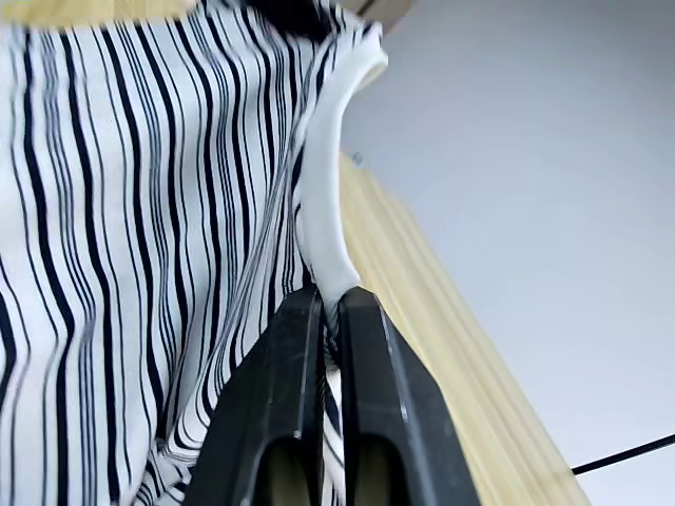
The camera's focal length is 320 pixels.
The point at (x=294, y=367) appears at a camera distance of 6.2 centimeters.
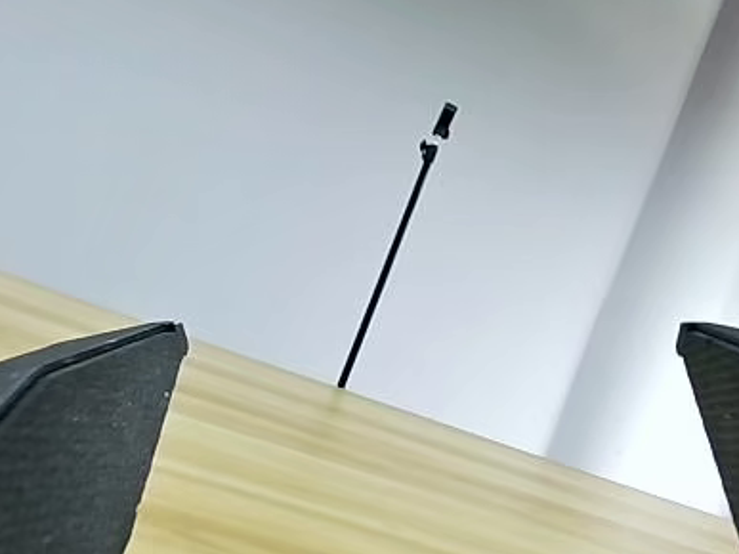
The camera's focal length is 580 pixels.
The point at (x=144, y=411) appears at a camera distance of 9.2 centimeters.
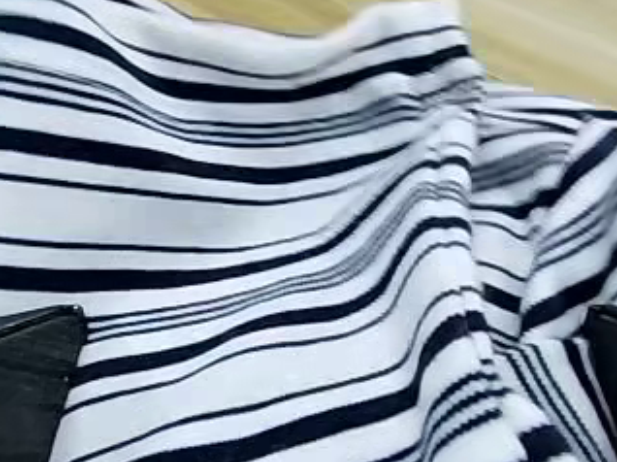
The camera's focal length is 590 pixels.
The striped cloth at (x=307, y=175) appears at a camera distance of 12.8 centimeters.
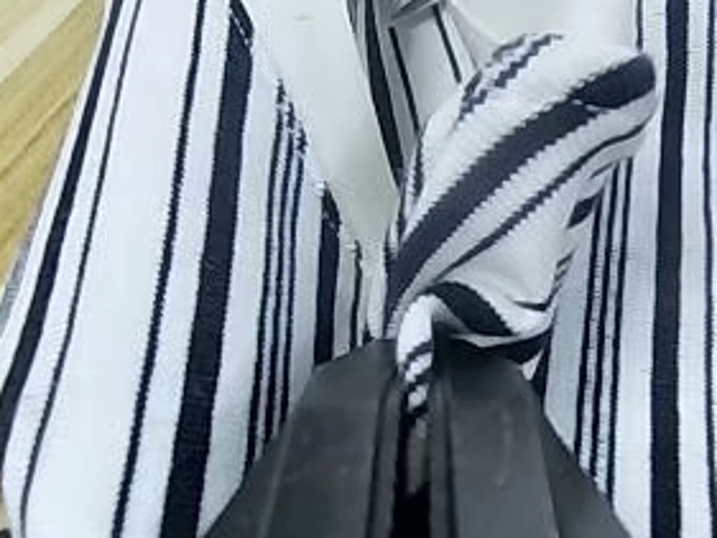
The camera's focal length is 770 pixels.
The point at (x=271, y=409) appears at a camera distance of 10.0 centimeters.
